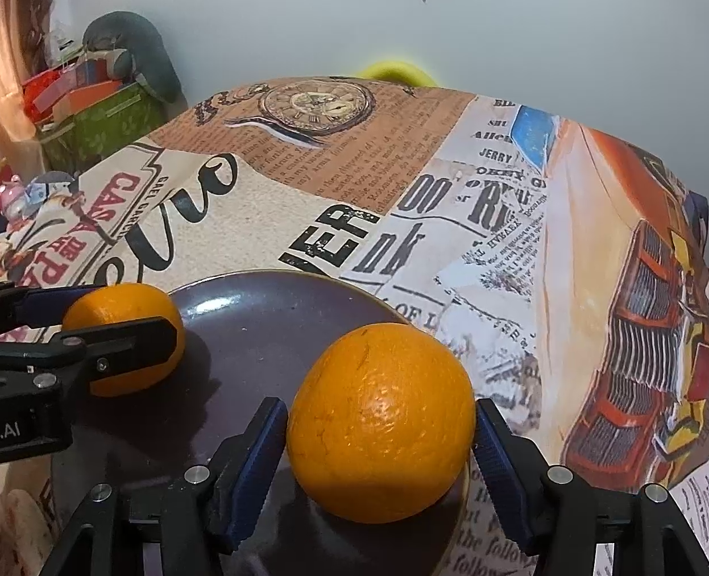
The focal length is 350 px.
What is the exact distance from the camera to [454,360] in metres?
0.106

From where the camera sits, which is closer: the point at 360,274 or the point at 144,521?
the point at 144,521

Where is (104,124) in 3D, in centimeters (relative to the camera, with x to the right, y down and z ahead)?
(-94.9, -64.0, 98.0)

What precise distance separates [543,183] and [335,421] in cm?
27.2

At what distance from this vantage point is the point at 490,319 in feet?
0.604

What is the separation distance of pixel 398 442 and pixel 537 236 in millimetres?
202

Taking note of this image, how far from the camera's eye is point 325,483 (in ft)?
0.285

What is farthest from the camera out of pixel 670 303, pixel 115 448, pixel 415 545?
pixel 670 303

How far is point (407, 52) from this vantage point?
36.51 inches

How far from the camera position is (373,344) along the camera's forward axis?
105 millimetres

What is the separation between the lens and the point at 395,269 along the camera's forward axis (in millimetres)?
214

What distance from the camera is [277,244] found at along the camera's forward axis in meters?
0.242

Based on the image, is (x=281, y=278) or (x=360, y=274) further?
(x=360, y=274)

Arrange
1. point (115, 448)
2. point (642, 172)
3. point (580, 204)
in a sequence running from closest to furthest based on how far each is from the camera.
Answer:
point (115, 448) < point (580, 204) < point (642, 172)

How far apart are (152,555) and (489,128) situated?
439 millimetres

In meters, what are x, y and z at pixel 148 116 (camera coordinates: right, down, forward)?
(-0.871, -0.736, 1.170)

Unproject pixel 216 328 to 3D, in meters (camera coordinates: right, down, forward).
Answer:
(-0.074, 0.021, 0.178)

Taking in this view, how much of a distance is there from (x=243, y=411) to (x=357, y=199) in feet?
0.606

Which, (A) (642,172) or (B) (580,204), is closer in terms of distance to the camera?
(B) (580,204)

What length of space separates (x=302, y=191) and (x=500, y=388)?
213 mm

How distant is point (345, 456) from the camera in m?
0.086

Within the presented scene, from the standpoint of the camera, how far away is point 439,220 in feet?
0.798
